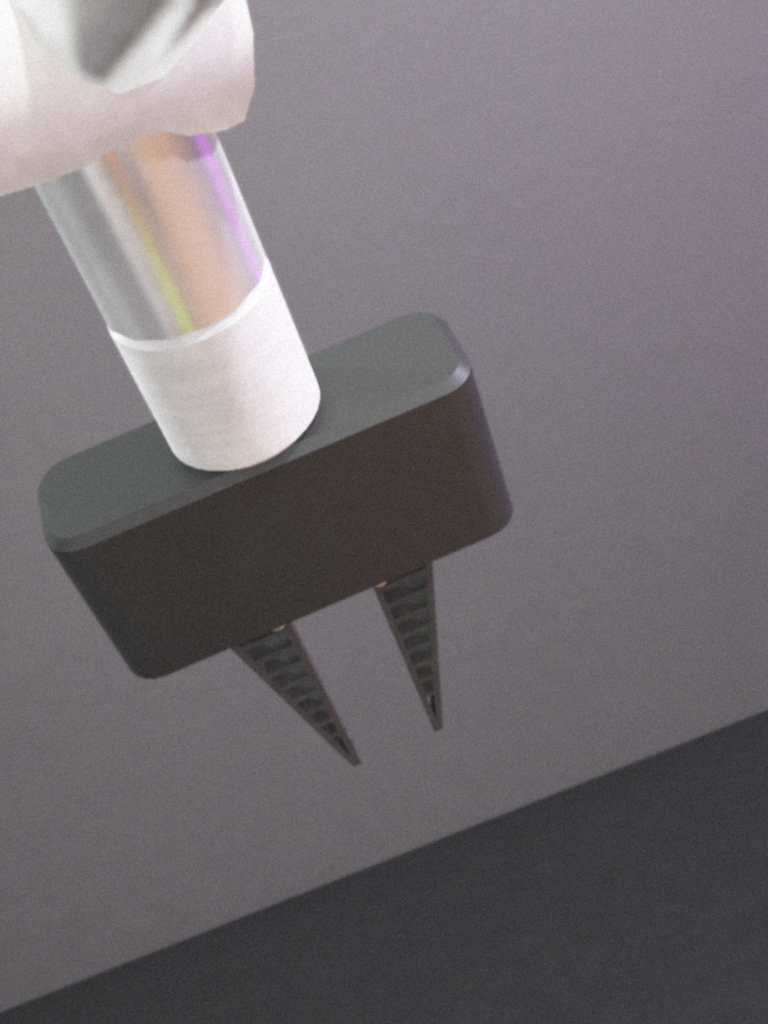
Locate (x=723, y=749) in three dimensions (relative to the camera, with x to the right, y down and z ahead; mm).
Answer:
(609, 426, 2418)

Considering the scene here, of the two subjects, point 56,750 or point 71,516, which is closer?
point 71,516

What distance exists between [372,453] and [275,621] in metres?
0.065

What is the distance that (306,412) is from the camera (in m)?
0.366

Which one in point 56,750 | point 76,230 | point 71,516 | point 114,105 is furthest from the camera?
point 56,750

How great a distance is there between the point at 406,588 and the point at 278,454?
0.295 feet

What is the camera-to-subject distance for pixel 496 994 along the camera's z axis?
1.934 m

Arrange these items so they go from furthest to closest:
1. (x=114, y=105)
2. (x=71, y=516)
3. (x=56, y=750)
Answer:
1. (x=56, y=750)
2. (x=71, y=516)
3. (x=114, y=105)

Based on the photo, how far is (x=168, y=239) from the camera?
313 mm

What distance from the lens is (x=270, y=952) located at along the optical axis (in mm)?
2235

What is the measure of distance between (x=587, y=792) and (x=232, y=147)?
1273 millimetres

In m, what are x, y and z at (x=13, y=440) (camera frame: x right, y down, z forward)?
(-0.593, -0.114, 2.157)

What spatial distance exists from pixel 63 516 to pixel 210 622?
5.5 centimetres

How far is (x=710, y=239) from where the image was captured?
2.326 meters

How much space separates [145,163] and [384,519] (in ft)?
0.435

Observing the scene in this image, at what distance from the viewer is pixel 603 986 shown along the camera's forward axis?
1875 millimetres

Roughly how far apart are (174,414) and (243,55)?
0.321 feet

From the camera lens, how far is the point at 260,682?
2.309m

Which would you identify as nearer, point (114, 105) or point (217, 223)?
point (114, 105)

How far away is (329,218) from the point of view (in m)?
2.192

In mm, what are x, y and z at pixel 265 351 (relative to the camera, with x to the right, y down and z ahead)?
(-30, -41, 346)

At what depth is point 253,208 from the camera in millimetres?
2166

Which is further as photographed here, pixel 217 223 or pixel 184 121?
pixel 217 223
